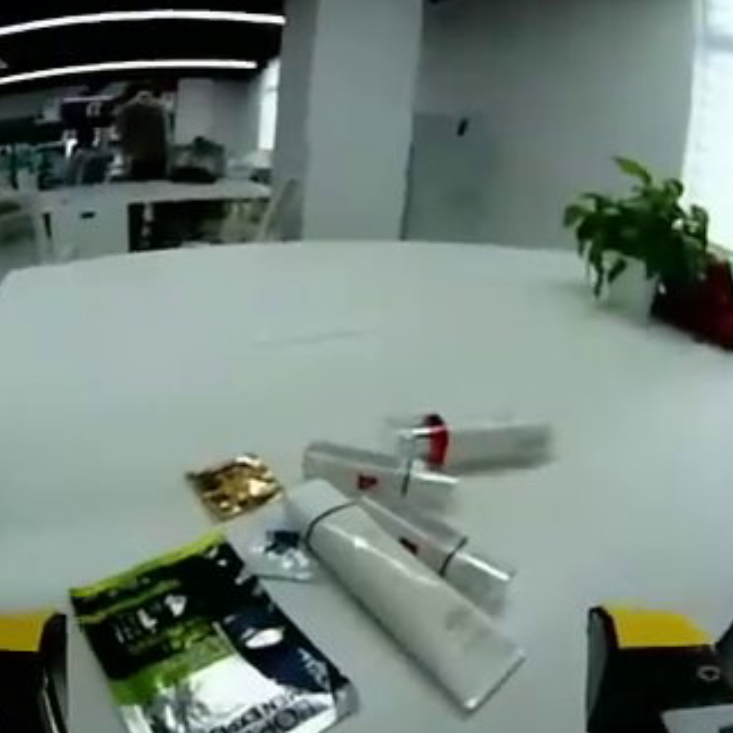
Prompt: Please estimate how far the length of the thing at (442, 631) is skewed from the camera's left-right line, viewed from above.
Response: 43°

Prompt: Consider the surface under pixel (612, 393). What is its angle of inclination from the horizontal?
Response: 0°

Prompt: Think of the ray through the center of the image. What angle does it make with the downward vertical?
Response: 65°

